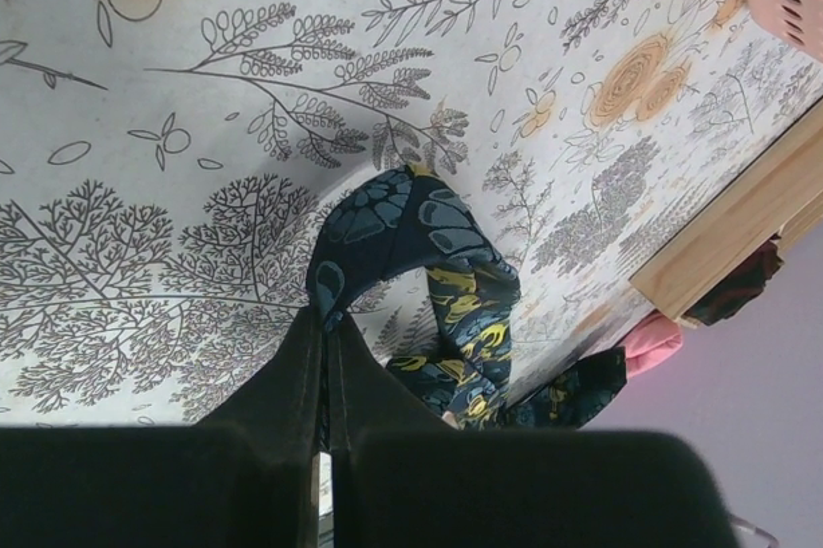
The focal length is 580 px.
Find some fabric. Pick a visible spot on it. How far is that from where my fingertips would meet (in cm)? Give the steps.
Where the fingertips would meet: at (328, 316), depth: about 14.9 cm
Fabric: at (737, 290), depth: about 47.6 cm
Forward = object depth - fingertip depth = 47.6 - 14.9 = 32.7 cm
Right of the fingertips: about 33.7 cm
Down from the fingertips: about 2.0 cm
Straight-line distance = sqrt(forward^2 + right^2 + down^2) = sqrt(32.7^2 + 33.7^2 + 2.0^2) = 47.0 cm
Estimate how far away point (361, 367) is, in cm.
10.0
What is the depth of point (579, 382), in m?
0.64
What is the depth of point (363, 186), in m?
0.14
